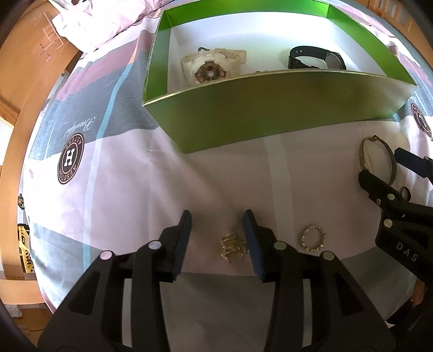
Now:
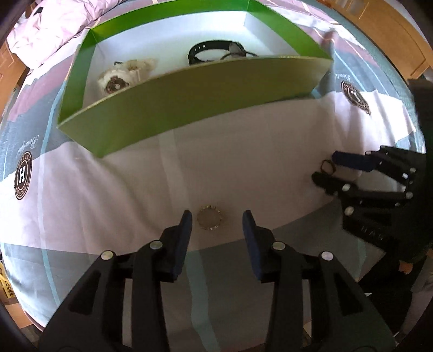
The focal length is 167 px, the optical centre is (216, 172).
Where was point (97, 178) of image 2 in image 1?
[178, 177]
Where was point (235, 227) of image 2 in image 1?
[332, 250]
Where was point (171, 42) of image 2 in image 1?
[256, 38]
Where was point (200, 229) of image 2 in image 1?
[300, 250]
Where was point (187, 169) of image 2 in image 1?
[295, 182]
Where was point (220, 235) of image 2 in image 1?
hidden
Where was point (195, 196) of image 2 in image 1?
[301, 213]
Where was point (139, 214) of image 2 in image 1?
[233, 228]
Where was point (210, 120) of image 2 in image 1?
[316, 130]
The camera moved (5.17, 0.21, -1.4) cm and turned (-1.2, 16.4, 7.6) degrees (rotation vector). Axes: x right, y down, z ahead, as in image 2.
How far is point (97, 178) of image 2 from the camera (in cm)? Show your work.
Match in image 1: (178, 177)
Lens distortion: too large to triangulate
Estimated depth ≈ 13.8 cm
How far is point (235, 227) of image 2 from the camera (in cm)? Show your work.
Match in image 1: (332, 250)
Lens distortion: too large to triangulate
Estimated depth ≈ 13.7 cm
